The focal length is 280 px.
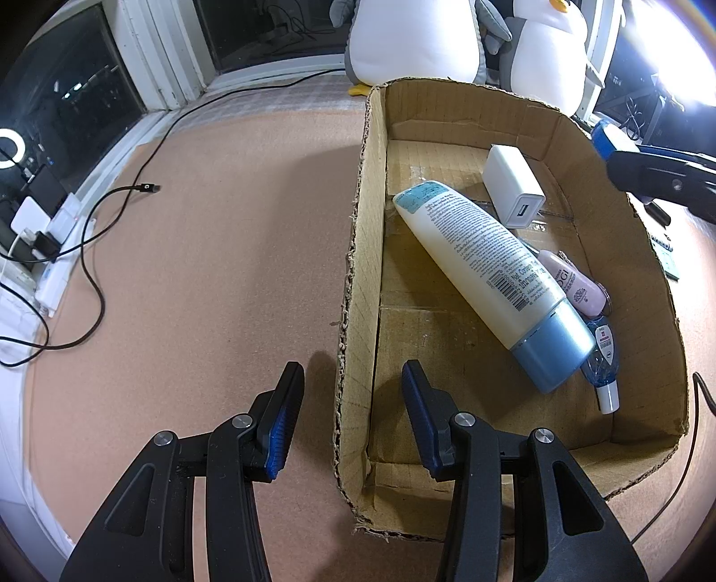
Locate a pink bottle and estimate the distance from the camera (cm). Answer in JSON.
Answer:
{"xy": [571, 282], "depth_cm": 12.2}

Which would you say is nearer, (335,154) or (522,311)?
(522,311)

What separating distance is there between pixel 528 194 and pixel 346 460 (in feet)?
0.524

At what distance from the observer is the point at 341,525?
10.1 cm

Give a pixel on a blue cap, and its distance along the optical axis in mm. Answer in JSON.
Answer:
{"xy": [553, 348], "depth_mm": 96}

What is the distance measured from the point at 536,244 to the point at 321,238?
0.147m

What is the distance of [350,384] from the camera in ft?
0.271

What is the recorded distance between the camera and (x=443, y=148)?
0.201m

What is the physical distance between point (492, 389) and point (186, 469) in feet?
0.444

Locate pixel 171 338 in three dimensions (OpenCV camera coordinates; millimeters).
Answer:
(-120, 27, 152)

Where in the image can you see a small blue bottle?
(602, 358)

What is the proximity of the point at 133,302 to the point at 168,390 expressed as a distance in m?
0.086

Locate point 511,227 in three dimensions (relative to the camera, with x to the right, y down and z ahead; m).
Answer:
(0.106, -0.047, 0.157)

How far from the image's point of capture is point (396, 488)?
0.321 ft

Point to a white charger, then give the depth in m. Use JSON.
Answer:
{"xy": [513, 188], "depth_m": 0.134}

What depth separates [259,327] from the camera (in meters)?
0.151

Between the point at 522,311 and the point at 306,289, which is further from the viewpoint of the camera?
the point at 306,289

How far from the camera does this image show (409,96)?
17.6 cm

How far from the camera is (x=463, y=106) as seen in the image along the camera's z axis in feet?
0.574

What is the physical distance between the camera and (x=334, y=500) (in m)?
0.108

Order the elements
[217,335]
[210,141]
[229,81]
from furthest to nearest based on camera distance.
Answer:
[229,81]
[210,141]
[217,335]
